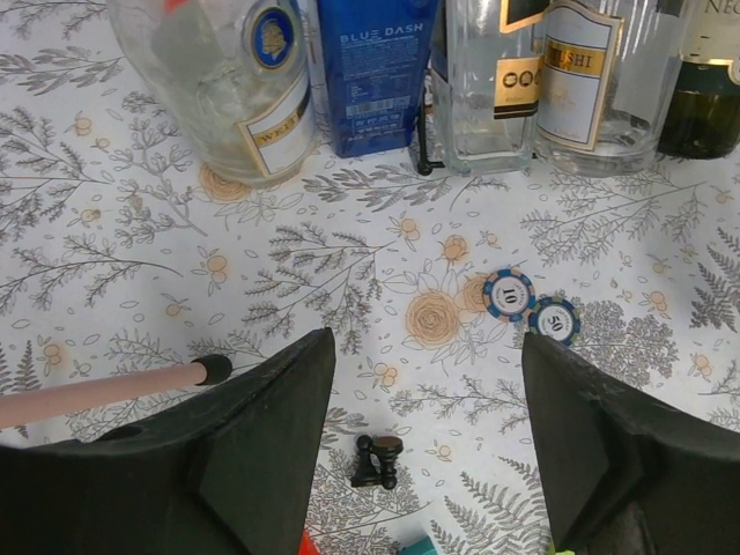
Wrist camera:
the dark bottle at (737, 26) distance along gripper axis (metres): 0.243
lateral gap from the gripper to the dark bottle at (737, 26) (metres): right: 0.193
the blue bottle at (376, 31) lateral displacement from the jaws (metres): left: 0.027
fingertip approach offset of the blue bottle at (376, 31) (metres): 0.168
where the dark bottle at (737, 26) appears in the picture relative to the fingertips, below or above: above
